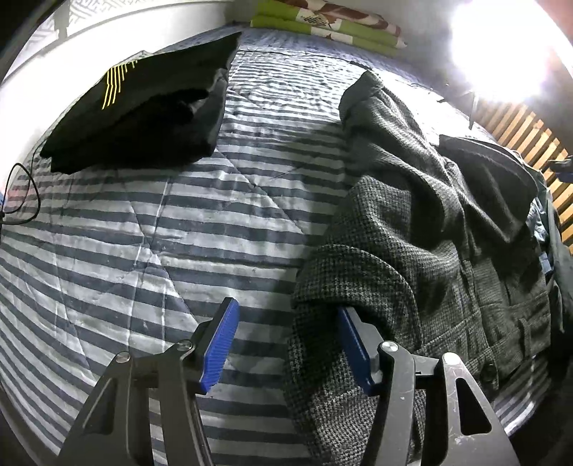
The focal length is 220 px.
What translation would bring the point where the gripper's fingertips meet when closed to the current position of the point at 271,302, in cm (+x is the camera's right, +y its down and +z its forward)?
(-1.1, 0.8, 1.7)

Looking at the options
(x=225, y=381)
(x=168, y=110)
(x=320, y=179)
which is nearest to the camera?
(x=225, y=381)

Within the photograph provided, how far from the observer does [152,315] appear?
127mm

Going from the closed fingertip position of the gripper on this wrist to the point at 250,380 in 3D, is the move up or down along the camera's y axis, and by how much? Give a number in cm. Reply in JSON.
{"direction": "down", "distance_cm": 5.5}

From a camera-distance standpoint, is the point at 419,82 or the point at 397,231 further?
the point at 419,82

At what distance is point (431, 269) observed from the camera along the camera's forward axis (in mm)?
126

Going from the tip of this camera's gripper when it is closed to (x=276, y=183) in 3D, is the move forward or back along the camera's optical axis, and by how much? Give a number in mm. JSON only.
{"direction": "forward", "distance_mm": 69}

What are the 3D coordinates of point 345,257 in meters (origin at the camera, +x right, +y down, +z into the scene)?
(0.033, 0.010, 0.121)

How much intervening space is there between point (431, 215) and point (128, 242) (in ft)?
0.817

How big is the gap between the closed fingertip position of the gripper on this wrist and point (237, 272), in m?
0.044

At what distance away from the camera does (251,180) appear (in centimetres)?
19.7

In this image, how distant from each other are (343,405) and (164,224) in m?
0.184

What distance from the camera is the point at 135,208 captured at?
164 mm

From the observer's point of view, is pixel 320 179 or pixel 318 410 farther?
pixel 320 179

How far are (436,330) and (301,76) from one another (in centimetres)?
47.9

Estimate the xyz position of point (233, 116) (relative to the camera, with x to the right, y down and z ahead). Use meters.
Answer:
(-0.071, -0.161, 0.247)

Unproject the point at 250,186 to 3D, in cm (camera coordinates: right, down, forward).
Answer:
(-3.4, -4.9, 19.4)

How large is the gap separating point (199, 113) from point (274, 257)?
0.150 metres

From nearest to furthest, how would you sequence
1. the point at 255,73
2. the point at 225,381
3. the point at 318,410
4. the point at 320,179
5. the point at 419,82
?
the point at 318,410, the point at 225,381, the point at 320,179, the point at 255,73, the point at 419,82

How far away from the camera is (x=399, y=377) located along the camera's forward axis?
0.181 feet

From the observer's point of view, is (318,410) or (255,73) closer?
(318,410)

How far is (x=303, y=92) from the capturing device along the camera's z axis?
31.7cm

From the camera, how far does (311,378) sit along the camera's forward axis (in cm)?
10.4

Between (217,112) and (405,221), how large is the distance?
0.213 metres

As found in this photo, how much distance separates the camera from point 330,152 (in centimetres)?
23.6

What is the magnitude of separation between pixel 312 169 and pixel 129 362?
0.708 feet

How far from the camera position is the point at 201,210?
0.174 metres
